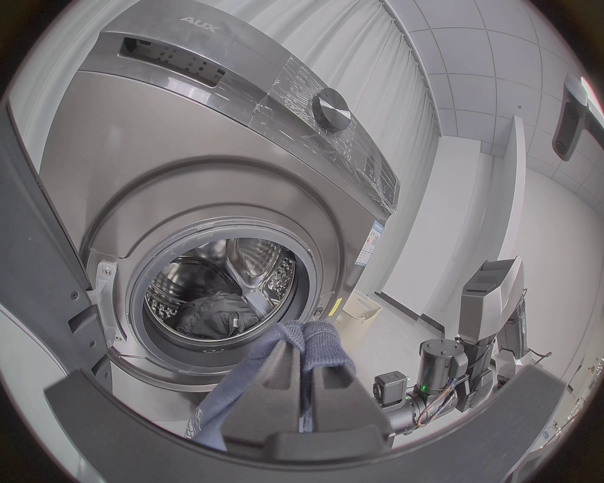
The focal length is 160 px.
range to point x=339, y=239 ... 30 cm
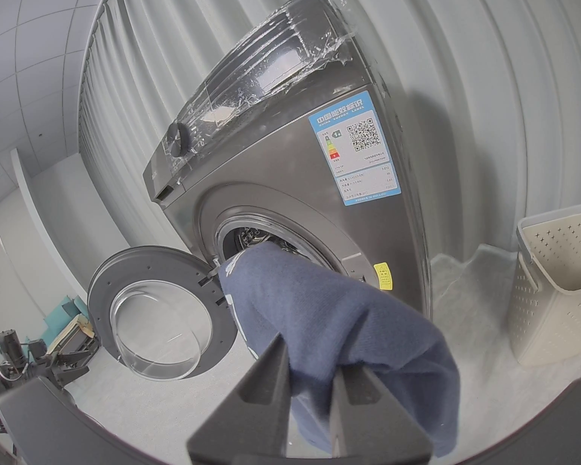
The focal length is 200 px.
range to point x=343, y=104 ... 16 cm
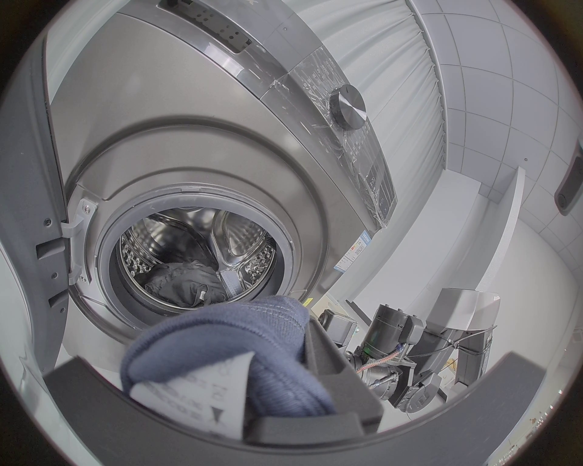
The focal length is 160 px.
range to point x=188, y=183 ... 14 cm
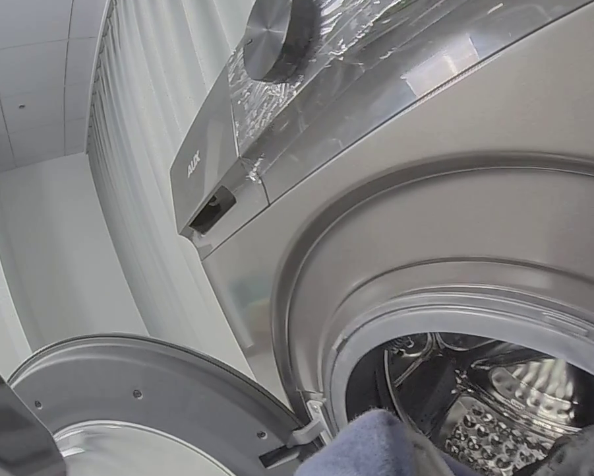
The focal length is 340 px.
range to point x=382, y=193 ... 18 cm
